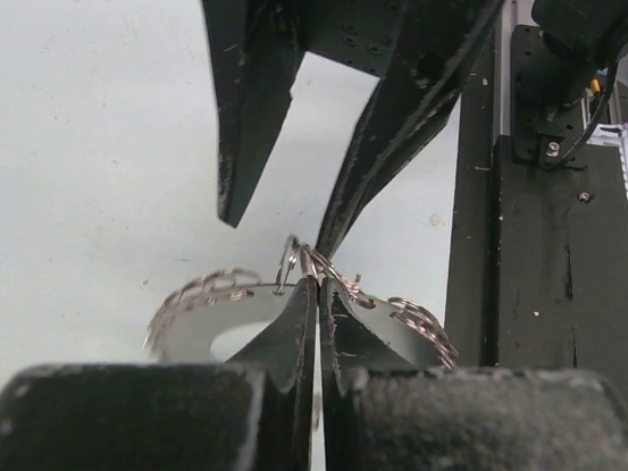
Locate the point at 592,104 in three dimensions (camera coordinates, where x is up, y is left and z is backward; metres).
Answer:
(0.141, -0.300, -0.467)

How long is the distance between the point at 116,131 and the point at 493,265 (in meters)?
0.39

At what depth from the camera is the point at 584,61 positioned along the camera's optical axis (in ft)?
1.31

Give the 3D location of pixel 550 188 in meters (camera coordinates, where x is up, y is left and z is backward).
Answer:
(0.044, -0.225, -0.416)

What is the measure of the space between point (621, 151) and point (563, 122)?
0.07 meters

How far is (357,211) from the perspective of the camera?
158mm

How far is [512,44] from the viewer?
0.49 metres

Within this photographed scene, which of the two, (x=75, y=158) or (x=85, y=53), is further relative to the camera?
(x=85, y=53)

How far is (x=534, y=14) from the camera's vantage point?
385 millimetres

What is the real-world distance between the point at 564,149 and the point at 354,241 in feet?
0.76

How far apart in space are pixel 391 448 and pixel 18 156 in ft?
1.67

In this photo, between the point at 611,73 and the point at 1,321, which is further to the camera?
the point at 611,73

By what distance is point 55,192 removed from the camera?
0.42 meters

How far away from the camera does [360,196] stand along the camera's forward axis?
0.15m

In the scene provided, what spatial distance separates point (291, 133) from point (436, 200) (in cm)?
15.9

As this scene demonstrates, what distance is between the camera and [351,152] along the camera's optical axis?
13.8 centimetres

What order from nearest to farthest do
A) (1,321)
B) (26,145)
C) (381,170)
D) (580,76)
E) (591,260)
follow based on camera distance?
(381,170), (1,321), (591,260), (580,76), (26,145)

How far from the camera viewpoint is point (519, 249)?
1.275 ft

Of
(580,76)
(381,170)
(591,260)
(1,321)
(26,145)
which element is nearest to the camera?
(381,170)

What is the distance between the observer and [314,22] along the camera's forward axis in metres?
0.16

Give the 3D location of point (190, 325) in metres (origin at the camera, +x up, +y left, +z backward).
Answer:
(-0.037, 0.051, -0.183)

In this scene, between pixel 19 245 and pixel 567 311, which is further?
pixel 19 245

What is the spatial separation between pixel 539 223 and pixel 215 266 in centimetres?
29.5
